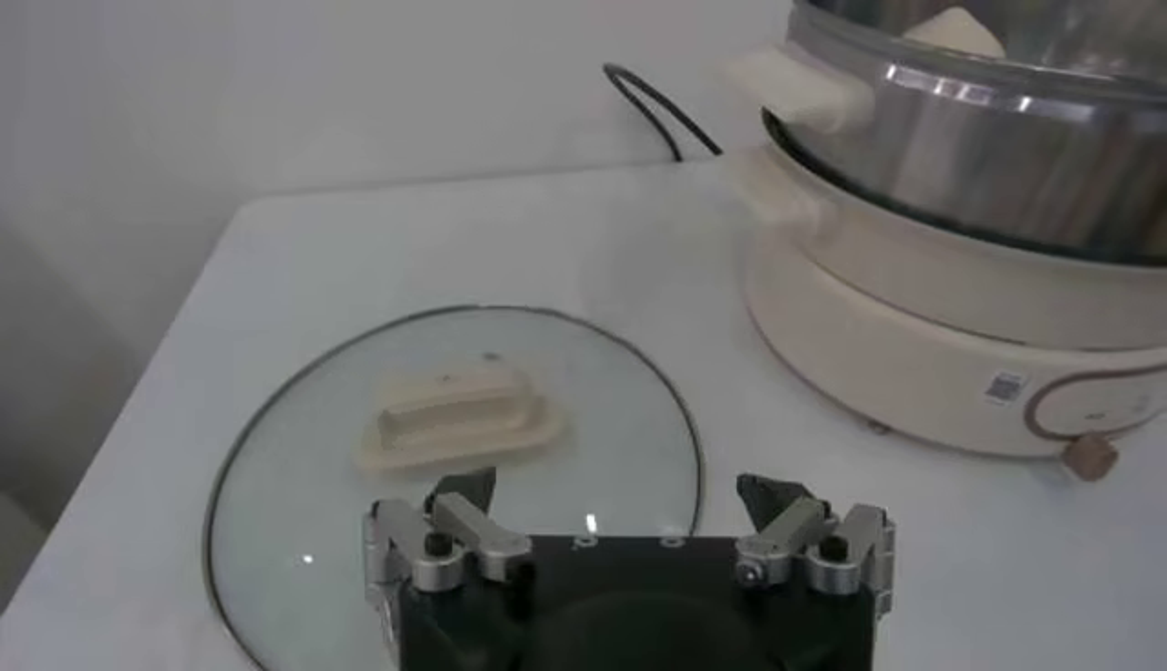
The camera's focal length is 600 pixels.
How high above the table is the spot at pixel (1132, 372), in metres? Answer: It's 0.083m up.
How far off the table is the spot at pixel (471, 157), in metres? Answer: Its height is 0.024m.
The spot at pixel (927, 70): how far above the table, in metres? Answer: It's 0.215m up.
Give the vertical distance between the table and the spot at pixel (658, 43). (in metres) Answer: It's 0.126m up.
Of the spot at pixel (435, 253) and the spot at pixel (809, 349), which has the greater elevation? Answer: It's the spot at pixel (809, 349).
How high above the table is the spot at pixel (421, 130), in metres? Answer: Its height is 0.057m.
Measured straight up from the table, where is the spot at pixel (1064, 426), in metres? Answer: Its height is 0.040m.
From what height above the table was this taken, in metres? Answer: The camera is at 0.308m.
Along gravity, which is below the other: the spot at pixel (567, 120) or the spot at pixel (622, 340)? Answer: It's the spot at pixel (622, 340).
